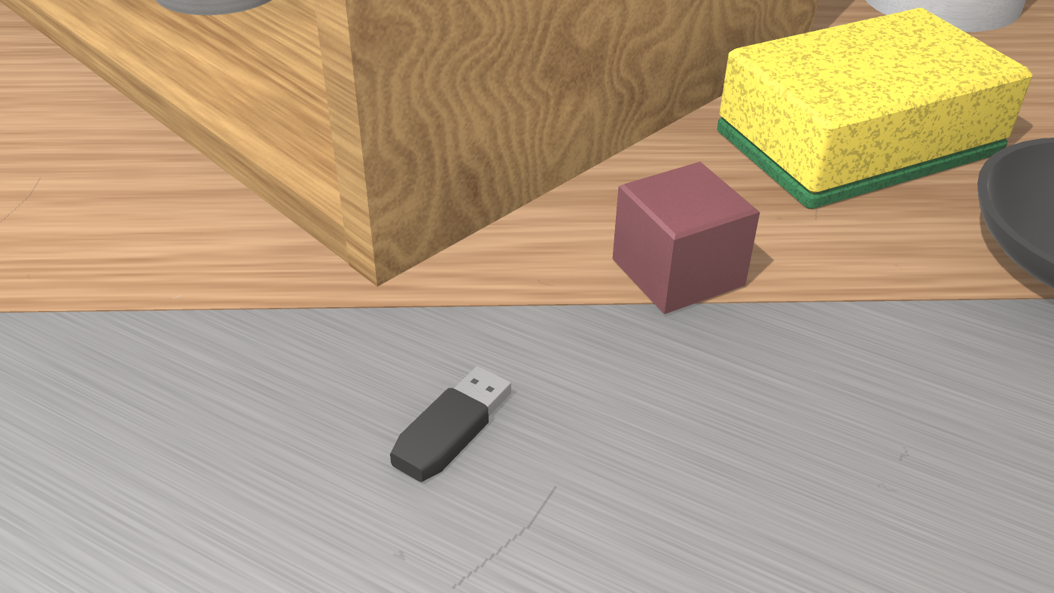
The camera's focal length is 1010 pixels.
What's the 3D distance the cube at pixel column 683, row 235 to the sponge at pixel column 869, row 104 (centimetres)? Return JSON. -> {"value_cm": 9.8}
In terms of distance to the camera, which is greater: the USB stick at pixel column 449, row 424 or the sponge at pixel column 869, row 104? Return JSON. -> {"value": "sponge"}
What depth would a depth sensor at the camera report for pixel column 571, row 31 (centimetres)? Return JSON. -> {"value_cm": 32.8}
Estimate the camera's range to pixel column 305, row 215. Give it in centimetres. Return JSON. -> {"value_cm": 33.6}
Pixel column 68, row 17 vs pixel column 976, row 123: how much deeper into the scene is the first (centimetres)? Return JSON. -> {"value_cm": 6.7}
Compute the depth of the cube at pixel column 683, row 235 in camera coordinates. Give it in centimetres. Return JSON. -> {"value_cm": 29.2}
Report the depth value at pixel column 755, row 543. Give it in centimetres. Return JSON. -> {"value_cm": 24.8}
